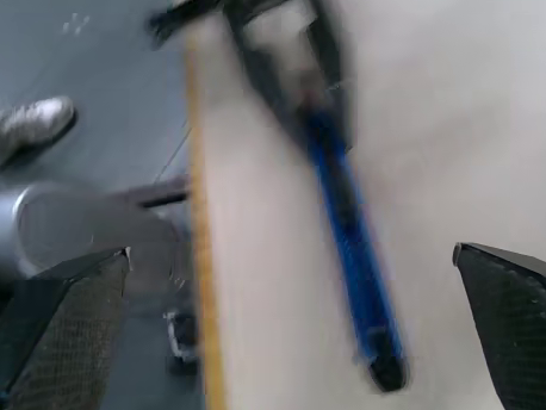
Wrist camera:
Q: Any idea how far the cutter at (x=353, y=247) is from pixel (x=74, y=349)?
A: 120 mm.
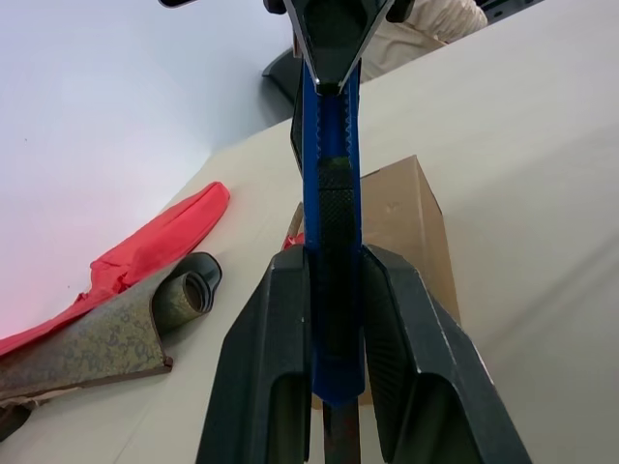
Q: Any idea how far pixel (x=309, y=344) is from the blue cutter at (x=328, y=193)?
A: 41 mm.
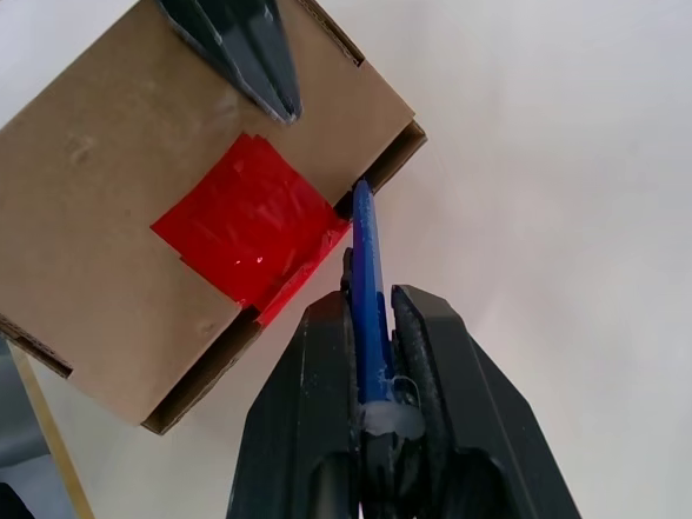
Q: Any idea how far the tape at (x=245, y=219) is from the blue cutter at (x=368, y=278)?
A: 51 mm.
